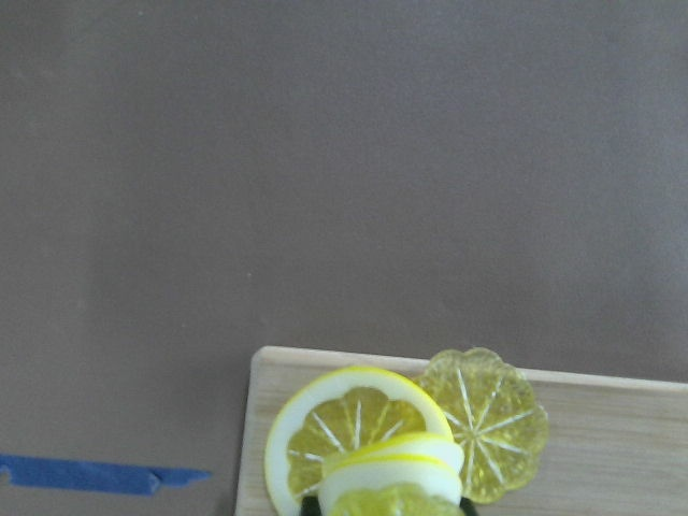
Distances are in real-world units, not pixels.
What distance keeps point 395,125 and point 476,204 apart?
0.043m

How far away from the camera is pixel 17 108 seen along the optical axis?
0.183m

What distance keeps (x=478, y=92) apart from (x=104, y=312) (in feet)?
0.524

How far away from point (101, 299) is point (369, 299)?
0.317 ft

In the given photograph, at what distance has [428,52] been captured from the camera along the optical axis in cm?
18.8

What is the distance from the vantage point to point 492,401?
0.160m

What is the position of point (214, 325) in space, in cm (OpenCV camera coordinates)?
(-4.7, 2.5, 17.9)

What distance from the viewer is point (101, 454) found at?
175mm

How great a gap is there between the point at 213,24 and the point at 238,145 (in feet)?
0.156

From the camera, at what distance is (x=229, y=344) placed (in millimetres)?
179

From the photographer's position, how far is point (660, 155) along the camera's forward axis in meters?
0.188

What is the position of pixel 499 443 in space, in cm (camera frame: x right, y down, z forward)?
(4.9, 6.0, 15.9)

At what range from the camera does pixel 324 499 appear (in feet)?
0.408

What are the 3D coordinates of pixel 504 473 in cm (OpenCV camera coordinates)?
(5.1, 6.9, 15.8)

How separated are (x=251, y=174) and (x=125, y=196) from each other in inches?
1.83

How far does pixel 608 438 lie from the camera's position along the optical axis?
0.540ft

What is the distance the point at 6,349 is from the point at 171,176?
0.278 ft

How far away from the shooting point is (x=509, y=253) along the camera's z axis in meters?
0.184
